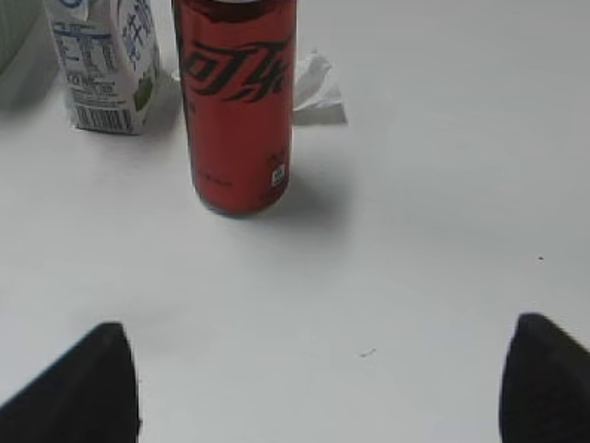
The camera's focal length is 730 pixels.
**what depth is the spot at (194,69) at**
0.335 meters

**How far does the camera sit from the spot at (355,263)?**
0.394 meters

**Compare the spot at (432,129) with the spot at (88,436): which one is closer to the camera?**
The spot at (88,436)

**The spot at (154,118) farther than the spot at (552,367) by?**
0.357 meters

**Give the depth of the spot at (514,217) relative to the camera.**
0.419 meters

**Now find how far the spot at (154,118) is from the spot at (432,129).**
0.174 meters

